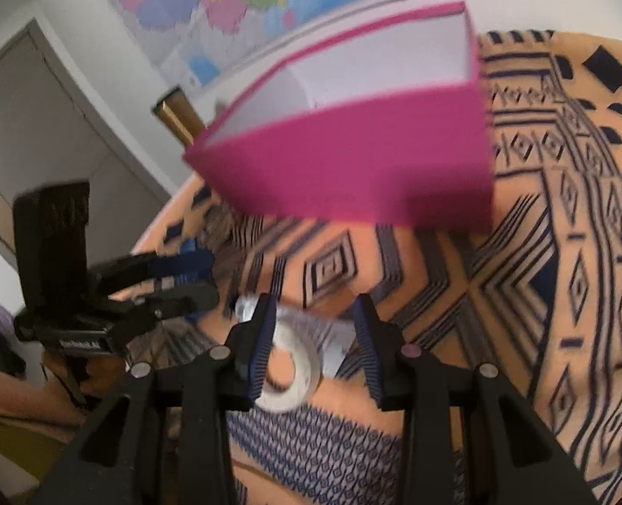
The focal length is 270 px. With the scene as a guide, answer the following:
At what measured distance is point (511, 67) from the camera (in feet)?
0.63

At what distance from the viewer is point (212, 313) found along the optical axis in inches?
9.63

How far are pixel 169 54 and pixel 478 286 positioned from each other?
0.82 meters

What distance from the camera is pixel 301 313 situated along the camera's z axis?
6.96 inches

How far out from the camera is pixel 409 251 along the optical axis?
17.7 centimetres

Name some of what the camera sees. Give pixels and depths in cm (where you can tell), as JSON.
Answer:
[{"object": "gold post", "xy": [176, 113], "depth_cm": 45.3}, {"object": "tape roll", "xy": [290, 375]}, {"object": "tube", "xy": [324, 331], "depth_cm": 16.3}]

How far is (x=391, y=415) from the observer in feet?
0.39

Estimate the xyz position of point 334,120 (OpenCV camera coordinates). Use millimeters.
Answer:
(12, -71, 132)

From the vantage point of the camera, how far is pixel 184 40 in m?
0.44

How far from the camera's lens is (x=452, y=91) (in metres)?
0.09

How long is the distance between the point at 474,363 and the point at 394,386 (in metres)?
0.07

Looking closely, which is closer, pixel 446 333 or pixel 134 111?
pixel 446 333

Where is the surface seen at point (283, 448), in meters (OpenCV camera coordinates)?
(-0.017, 0.122, 0.133)

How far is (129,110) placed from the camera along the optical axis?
0.89 metres

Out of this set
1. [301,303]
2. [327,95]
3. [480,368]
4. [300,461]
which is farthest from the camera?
[327,95]

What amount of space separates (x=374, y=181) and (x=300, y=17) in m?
0.37

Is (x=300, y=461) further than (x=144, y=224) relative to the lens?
No
